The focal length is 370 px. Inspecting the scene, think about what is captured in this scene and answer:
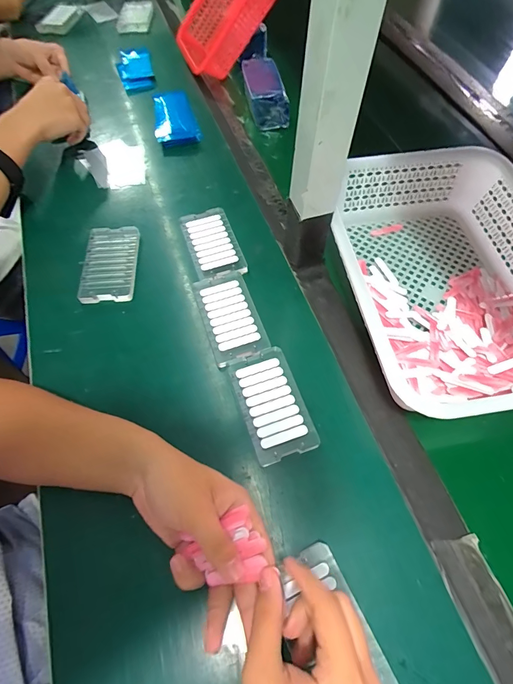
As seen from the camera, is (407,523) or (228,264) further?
(228,264)

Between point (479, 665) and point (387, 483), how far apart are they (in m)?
0.149

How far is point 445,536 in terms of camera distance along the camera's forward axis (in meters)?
0.353

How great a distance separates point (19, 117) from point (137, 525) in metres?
0.594

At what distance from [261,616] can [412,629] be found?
0.503 ft

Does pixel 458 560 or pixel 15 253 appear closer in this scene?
pixel 458 560

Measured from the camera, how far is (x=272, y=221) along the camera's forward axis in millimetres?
546

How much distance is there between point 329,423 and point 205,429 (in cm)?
13.6

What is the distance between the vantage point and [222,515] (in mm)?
299

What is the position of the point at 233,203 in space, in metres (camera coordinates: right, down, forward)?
(-0.035, -0.211, 0.567)

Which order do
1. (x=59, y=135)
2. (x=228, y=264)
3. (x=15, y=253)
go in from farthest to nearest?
(x=15, y=253)
(x=59, y=135)
(x=228, y=264)

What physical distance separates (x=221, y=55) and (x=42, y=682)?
919 mm

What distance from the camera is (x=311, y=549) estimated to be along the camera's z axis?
341 mm

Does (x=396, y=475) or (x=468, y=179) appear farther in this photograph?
(x=468, y=179)

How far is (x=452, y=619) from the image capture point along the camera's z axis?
1.039 ft

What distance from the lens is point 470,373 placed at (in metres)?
0.408

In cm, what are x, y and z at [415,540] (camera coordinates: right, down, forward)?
(15.0, 18.7, 35.0)

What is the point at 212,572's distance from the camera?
294 millimetres

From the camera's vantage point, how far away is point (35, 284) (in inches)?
20.62

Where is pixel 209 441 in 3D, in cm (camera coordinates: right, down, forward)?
(-5.1, 10.7, 39.9)

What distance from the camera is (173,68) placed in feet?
2.397

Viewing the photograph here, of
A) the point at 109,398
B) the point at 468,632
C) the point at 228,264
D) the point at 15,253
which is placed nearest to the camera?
the point at 468,632

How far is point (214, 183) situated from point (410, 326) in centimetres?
36.6
